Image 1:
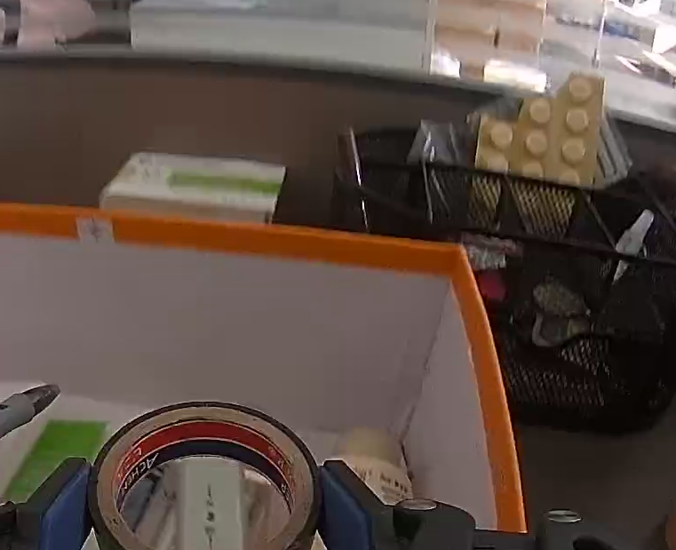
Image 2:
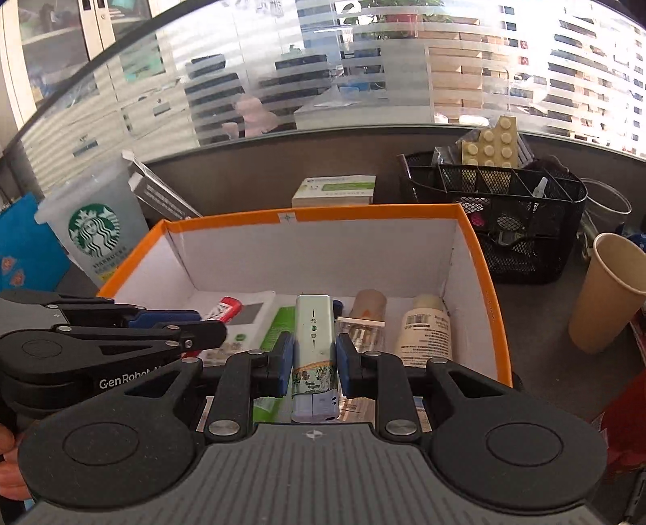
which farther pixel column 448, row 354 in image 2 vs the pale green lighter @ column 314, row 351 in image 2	pixel column 448, row 354 in image 2
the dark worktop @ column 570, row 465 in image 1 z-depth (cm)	30.2
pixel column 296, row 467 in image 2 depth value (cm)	4.4
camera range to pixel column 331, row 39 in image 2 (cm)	26.0
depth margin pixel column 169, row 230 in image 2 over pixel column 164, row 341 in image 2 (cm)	15.7
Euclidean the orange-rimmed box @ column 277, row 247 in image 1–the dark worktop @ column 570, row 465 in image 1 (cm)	18.0
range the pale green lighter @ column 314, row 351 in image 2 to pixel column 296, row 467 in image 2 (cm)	9.7
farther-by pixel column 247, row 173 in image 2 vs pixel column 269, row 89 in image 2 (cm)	7.7
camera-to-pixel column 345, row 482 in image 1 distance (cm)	12.8
